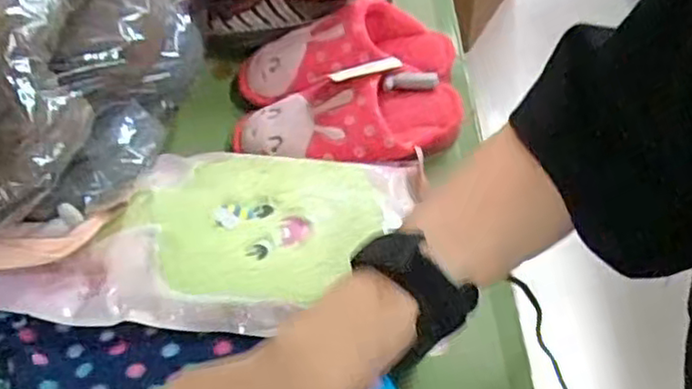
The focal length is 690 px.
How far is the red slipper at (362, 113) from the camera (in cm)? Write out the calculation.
Edges: (237, 121), (462, 120)
Actual size parallel to the image plane ≈ 20.0 cm
Apparent size = √((462 - 237)² + (121 - 120)²) = 225 px
Depth = focal length · actual size / apparent size = 690 · 20.0 / 225 = 61.3 cm
